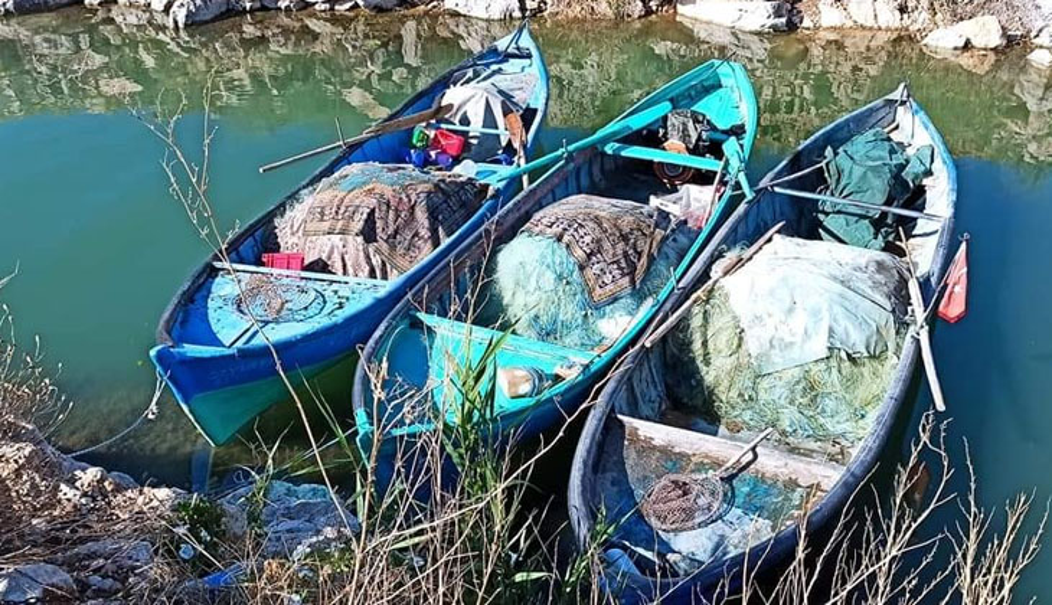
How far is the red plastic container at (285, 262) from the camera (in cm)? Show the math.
Edges: (261, 260), (304, 262)
Real size ≈ 33.8 cm
Size in the image = sqrt((304 - 261)^2 + (262 - 260)^2) = 43 px
Focal length ≈ 960 px
Depth = focal length * real size / size in the image = 960 * 33.8 / 43 = 754.6 cm
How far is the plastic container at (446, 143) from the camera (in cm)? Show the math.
Edges: (432, 136), (464, 149)
Real size ≈ 33.7 cm
Size in the image = sqrt((464 - 432)^2 + (149 - 136)^2) = 35 px
Depth = focal length * real size / size in the image = 960 * 33.7 / 35 = 924.3 cm
